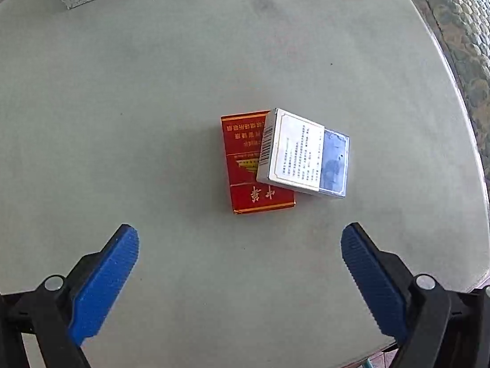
How wide does the hand have to open to take the white box at (302, 155)? Report lengths in centimetres. Number only.
Answer: 6.2
Say the depth of the red pack at (250, 196). Report lengths in centimetres. Number only.
Answer: 23.7
Could you work out the distance between the red pack at (250, 196) and the white box at (302, 155)? Report lengths in centimetres. Number only.
Answer: 5.7
